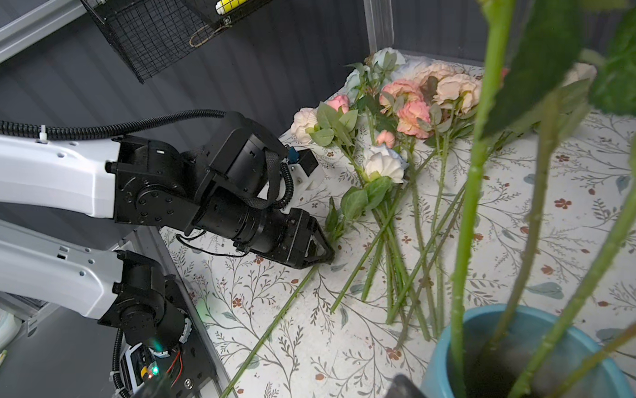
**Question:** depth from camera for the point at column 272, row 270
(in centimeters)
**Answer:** roughly 48.4 cm

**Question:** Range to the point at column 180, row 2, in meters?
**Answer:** roughly 0.533 m

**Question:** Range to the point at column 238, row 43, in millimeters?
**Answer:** roughly 645 mm

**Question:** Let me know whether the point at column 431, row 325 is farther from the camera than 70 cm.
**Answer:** no

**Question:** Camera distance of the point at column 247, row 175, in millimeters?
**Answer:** roughly 304 mm

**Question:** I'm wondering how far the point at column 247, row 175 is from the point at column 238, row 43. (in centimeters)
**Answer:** roughly 45.4 cm

